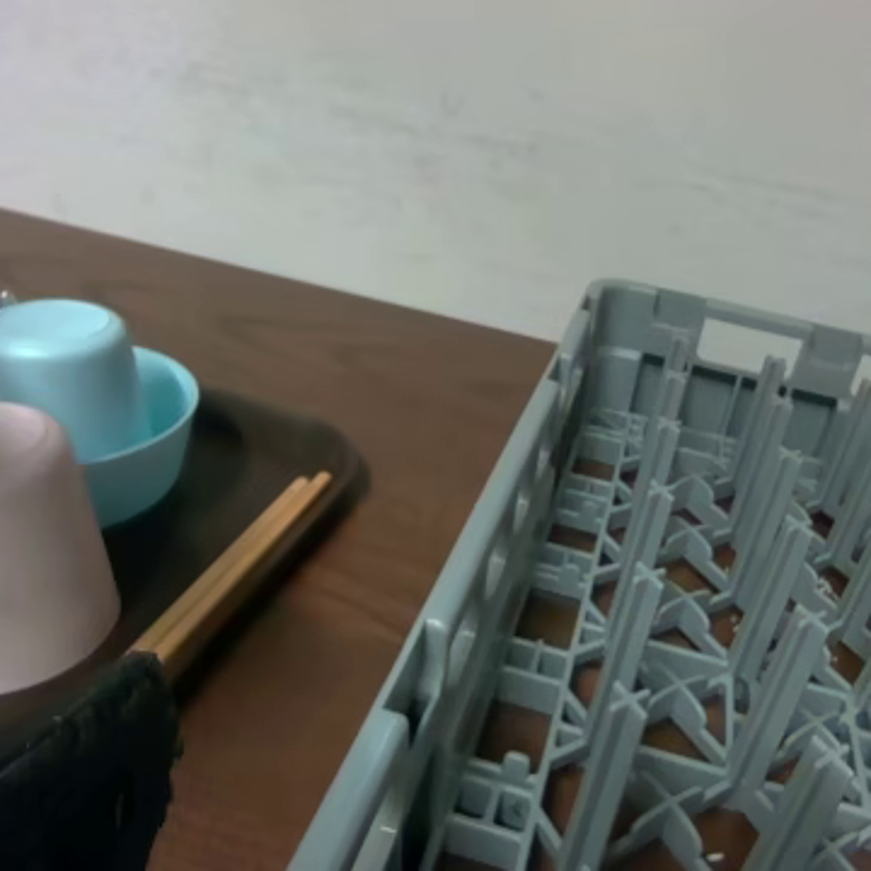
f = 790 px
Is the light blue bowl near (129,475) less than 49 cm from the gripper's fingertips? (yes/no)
Yes
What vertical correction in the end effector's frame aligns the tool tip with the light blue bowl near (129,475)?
8.6 cm down
